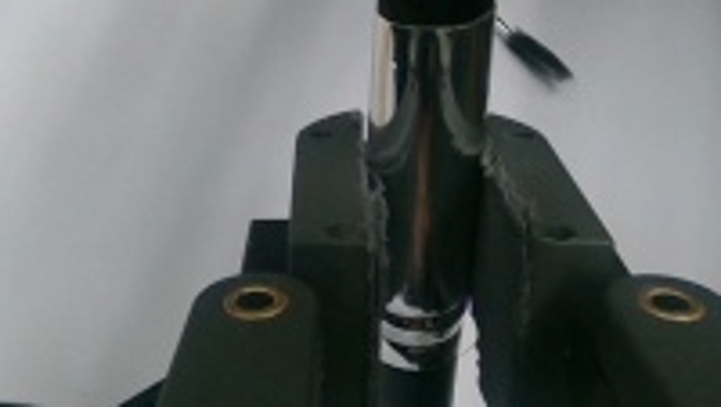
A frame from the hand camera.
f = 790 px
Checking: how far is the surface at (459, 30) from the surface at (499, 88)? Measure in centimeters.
They're about 18.3 centimeters apart.
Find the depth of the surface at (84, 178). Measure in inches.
About 9.3 inches.
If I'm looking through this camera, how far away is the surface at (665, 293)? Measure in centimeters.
It's about 7.4 centimeters away.
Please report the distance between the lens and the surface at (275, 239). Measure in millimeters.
It's 89 millimeters away.
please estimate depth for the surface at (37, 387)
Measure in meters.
0.208 meters.
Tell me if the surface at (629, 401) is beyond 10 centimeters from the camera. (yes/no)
No
